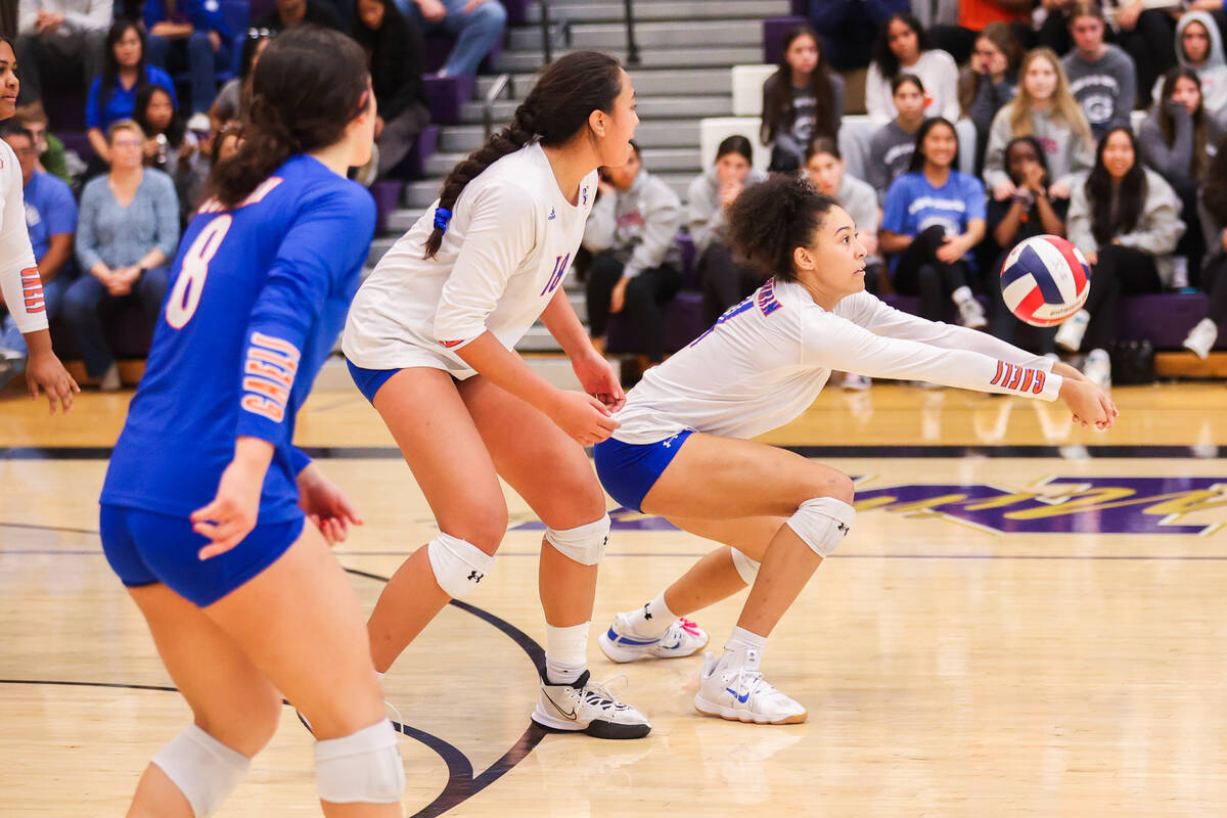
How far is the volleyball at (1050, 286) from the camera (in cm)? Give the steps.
Opposite edges: (1044, 234), (1044, 327)
Physical size ≈ 26.2 cm
Size in the image = 327 − 234 = 93 px
Focal length ≈ 2820 px
Distance from the camera = focal length × physical size ÷ size in the image = 2820 × 26.2 ÷ 93 = 794.5 cm
